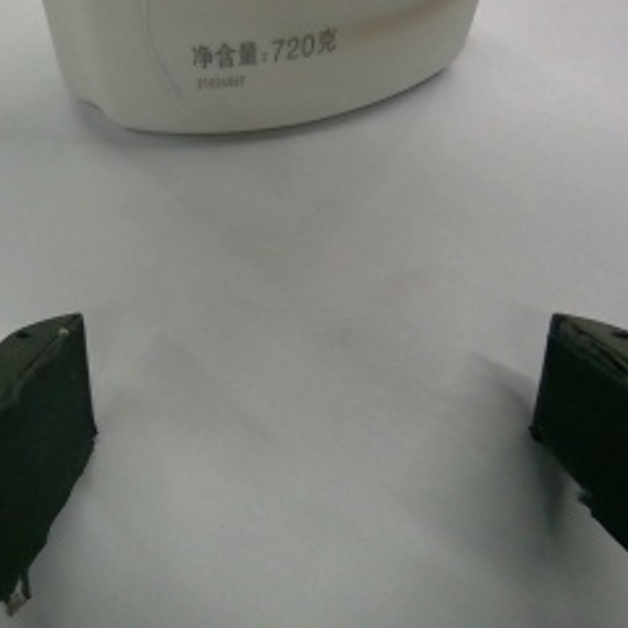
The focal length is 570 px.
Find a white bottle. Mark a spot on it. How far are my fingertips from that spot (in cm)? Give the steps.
Where the fingertips would meet: pixel (307, 357), depth ~ 11.2 cm
White bottle: pixel (189, 66), depth ~ 11.5 cm
Ahead = object depth - fingertip depth = 11.5 - 11.2 = 0.3 cm
Right of the fingertips ~ -2.4 cm
Down from the fingertips ~ -5.9 cm
Distance = sqrt(ahead**2 + right**2 + down**2) = sqrt(0.3**2 + (-2.4)**2 + (-5.9)**2) = 6.4 cm
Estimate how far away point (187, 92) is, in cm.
12.0
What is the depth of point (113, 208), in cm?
12.6
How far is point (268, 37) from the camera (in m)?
0.11
